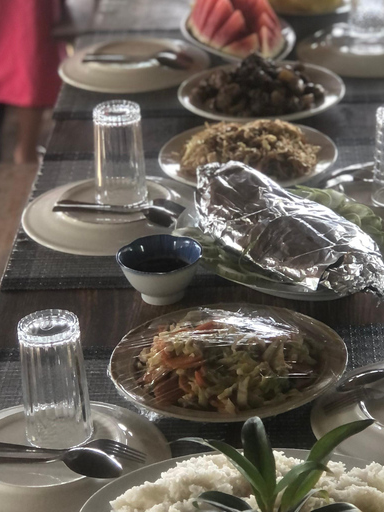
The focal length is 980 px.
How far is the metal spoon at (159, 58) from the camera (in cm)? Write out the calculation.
Edge pixels: (86, 54), (193, 62)
True span across the view ≈ 20.6 cm
Apparent span = √((193 - 86)² + (62 - 54)²) = 107 px
Depth = focal length × true span / apparent span = 980 × 20.6 / 107 = 188.7 cm
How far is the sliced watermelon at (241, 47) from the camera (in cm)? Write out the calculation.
Edge pixels: (222, 50), (258, 35)
True span across the view ≈ 7.5 cm
Apparent span = √((258 - 222)² + (50 - 35)²) = 39 px
Depth = focal length × true span / apparent span = 980 × 7.5 / 39 = 188.5 cm
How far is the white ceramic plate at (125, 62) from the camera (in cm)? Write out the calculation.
Edge pixels: (59, 65), (209, 64)
True span across the view ≈ 28.1 cm
Apparent span = √((209 - 59)² + (65 - 64)²) = 150 px
Depth = focal length × true span / apparent span = 980 × 28.1 / 150 = 183.6 cm
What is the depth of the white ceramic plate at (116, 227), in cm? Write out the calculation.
Edge pixels: (24, 209), (191, 206)
True span across the view ≈ 22.1 cm
Apparent span = √((191 - 24)² + (209 - 206)²) = 167 px
Depth = focal length × true span / apparent span = 980 × 22.1 / 167 = 129.7 cm
